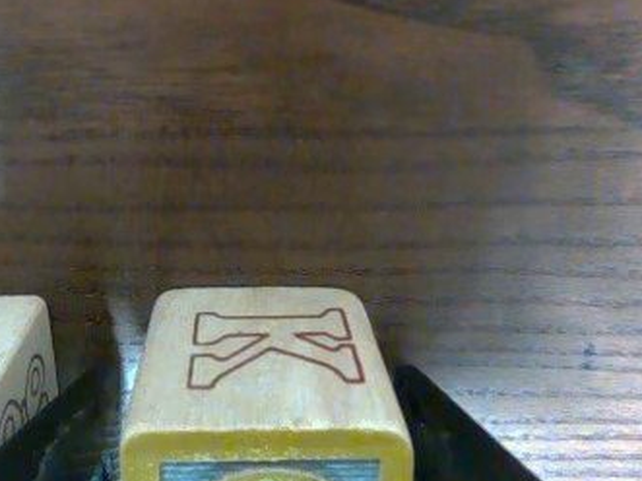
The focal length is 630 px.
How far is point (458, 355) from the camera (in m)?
0.095
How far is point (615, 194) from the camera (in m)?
0.087
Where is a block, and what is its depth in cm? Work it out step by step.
Location: (264, 443)
Edge pixels: (128, 407), (398, 407)
Size in the image = 398 - 128 = 270 px
Physical size ≈ 2.9 cm
Distance = focal length * physical size / size in the image = 630 * 2.9 / 270 = 6.8 cm
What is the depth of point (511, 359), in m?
0.095
